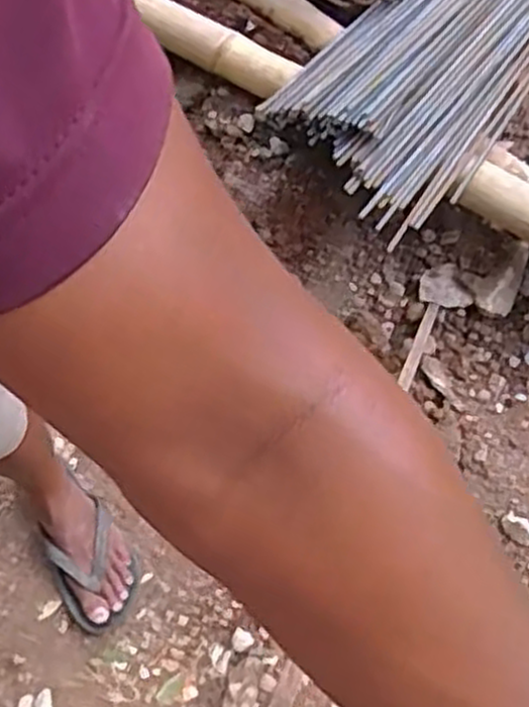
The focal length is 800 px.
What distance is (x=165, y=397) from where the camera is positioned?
0.673 ft

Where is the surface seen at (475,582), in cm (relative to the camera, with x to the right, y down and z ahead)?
(6.5, 7.0, 25.1)

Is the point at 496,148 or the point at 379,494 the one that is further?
the point at 496,148

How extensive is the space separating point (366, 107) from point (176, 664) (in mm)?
808

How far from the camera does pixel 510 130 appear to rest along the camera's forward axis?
1266 millimetres

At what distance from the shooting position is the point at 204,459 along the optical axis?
0.23 meters

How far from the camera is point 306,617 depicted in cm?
26.0

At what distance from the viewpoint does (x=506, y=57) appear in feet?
3.80

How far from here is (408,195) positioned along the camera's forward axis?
1.08 metres

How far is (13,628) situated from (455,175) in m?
0.87

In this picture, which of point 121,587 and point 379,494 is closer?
point 379,494

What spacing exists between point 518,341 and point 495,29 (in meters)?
0.47

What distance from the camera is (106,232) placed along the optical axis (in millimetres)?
180

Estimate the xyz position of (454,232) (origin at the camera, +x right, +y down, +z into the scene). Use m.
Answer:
(0.294, -0.186, 1.219)

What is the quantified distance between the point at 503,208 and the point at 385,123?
0.661 ft

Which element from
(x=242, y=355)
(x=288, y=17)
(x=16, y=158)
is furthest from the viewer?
(x=288, y=17)

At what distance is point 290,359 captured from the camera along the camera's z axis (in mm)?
220

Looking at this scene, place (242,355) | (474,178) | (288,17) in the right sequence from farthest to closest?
(288,17) > (474,178) > (242,355)

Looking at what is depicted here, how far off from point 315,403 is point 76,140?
0.10 meters

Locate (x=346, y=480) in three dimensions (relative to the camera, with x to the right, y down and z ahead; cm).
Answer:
(2.4, 3.6, 23.2)

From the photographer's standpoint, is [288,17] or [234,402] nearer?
[234,402]

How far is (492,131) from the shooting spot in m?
1.11
